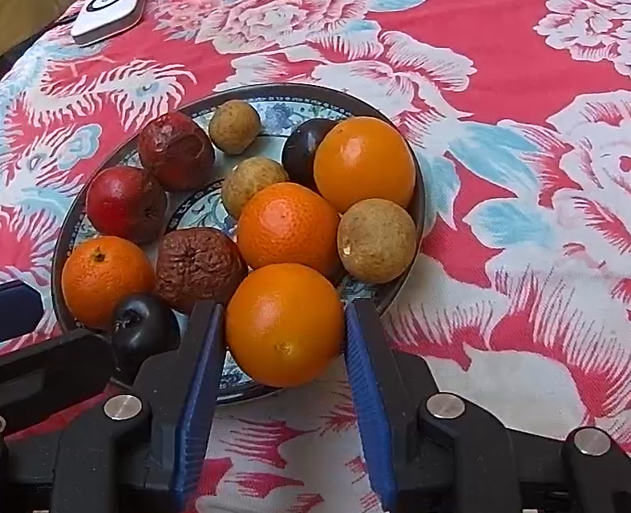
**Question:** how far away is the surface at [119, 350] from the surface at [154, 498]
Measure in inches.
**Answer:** 3.3

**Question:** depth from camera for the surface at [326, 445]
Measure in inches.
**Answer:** 5.5

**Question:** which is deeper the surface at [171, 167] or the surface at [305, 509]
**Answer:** surface at [171, 167]

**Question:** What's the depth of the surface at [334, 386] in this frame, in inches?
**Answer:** 5.9

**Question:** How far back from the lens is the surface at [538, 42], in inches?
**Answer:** 8.9

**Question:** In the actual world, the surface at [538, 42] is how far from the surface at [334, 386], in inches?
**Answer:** 8.0

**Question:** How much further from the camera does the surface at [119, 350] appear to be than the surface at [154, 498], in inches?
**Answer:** 2.9

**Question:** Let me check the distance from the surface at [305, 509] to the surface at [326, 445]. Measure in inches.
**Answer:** 0.8

